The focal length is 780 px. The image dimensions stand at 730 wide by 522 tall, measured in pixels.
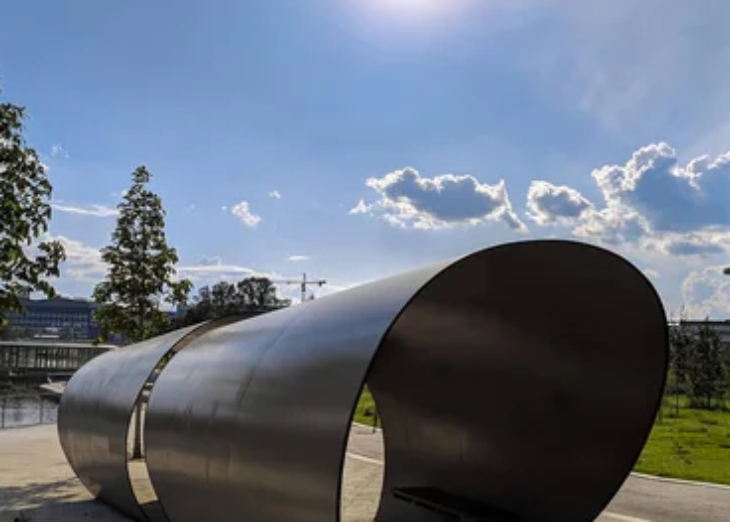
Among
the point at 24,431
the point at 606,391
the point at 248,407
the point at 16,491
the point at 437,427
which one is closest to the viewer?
the point at 248,407

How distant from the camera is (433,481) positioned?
36.7 feet

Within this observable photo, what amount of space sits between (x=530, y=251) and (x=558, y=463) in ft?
11.0

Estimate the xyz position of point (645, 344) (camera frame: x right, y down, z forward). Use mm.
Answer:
(2851, 849, 7708)

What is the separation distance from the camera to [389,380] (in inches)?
446

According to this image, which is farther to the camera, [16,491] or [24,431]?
[24,431]

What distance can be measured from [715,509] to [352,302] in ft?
32.6

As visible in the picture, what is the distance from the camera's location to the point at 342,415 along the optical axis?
17.5 feet

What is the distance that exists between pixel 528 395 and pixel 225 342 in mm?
3558

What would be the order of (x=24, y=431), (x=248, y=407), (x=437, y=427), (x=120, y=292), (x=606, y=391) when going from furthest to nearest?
(x=24, y=431), (x=120, y=292), (x=437, y=427), (x=606, y=391), (x=248, y=407)

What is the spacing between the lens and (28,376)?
7987 centimetres

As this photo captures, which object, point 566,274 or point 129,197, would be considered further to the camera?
point 129,197

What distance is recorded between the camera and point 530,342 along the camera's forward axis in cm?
846

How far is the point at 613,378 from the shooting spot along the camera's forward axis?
8045mm

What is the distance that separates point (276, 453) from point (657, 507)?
9871 millimetres

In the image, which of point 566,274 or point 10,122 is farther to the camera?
point 10,122

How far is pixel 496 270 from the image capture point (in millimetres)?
7293

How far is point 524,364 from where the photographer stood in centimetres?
876

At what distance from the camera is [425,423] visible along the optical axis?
11267mm

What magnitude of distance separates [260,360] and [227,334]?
195 cm

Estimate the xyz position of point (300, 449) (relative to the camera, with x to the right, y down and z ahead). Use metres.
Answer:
(-0.48, 1.41, 5.75)

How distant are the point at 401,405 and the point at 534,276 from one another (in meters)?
4.91

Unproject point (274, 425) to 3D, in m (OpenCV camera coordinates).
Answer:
(-0.72, 1.32, 6.21)
